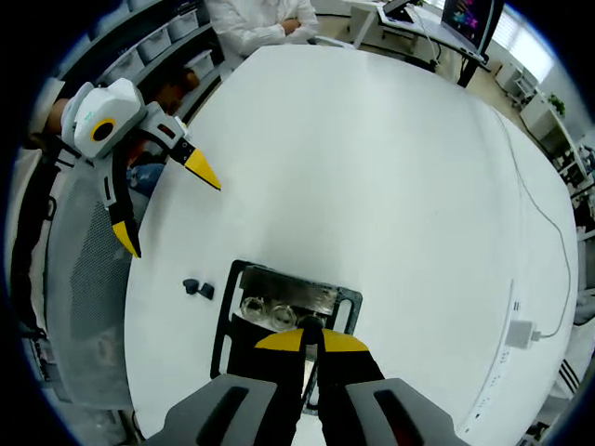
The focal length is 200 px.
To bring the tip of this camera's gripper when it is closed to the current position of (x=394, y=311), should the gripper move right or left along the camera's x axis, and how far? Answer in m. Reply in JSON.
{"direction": "right", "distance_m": 0.087}

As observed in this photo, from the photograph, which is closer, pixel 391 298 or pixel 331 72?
pixel 391 298

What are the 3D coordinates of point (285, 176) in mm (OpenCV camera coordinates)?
(-24, -68, 220)

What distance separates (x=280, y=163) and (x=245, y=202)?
61mm

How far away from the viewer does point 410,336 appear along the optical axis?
171mm

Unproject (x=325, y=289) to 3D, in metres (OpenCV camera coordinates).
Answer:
(0.015, 0.042, 0.149)

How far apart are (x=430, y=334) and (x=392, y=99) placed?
34.4cm

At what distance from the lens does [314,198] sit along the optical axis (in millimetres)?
211

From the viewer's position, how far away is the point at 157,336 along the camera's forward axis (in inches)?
7.19

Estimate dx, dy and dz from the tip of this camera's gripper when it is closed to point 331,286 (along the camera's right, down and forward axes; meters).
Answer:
(0.020, -0.012, 0.062)

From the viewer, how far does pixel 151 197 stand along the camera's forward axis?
0.758 feet

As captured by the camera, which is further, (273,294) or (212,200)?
(212,200)

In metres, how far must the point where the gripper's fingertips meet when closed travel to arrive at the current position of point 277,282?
0.045

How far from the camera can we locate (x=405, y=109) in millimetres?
240

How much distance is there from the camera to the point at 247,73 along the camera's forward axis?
28.5 cm

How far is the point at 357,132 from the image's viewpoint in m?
0.230

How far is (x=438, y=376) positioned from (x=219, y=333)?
266mm

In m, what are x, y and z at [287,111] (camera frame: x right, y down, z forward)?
(-0.027, -0.179, 0.246)

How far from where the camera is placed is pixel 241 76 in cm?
28.4

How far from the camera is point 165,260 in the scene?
0.206 m

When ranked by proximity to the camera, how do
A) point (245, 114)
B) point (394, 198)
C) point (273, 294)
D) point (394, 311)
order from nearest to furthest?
point (273, 294) → point (394, 311) → point (394, 198) → point (245, 114)

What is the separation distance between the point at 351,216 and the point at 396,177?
0.259ft

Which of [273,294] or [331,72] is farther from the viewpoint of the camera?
[331,72]

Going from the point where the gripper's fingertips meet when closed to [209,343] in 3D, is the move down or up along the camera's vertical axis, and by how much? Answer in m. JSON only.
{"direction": "down", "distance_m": 0.061}

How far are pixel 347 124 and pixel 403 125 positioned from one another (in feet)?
0.288

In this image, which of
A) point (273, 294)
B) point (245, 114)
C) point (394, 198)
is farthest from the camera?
point (245, 114)

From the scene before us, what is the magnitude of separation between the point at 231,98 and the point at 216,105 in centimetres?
2.9
